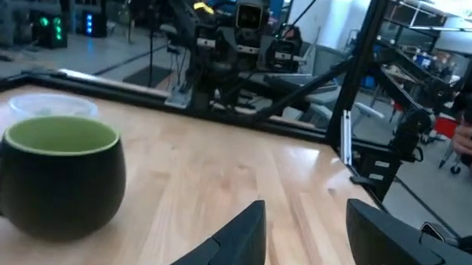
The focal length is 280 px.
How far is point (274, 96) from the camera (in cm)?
102.1
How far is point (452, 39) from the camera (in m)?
4.025
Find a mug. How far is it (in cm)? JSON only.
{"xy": [71, 190], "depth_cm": 24.2}
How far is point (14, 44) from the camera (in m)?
3.729
